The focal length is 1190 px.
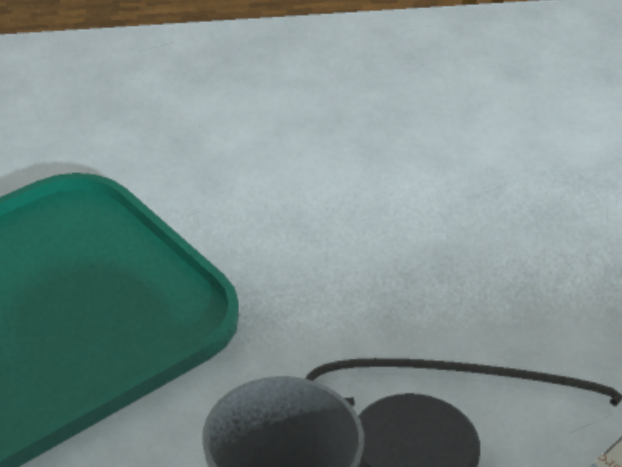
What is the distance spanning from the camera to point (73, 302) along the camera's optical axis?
897 millimetres

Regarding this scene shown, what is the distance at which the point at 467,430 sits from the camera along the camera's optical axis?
0.773 m

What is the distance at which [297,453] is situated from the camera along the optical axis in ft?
2.403

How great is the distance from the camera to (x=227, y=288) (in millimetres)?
896

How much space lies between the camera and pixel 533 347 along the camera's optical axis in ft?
2.892

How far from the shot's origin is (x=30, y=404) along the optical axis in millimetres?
819

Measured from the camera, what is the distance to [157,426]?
31.98 inches

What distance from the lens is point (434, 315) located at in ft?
2.966

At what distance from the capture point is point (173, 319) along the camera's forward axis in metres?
0.887

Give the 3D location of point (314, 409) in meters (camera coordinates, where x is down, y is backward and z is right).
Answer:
(0.105, -0.708, 0.002)
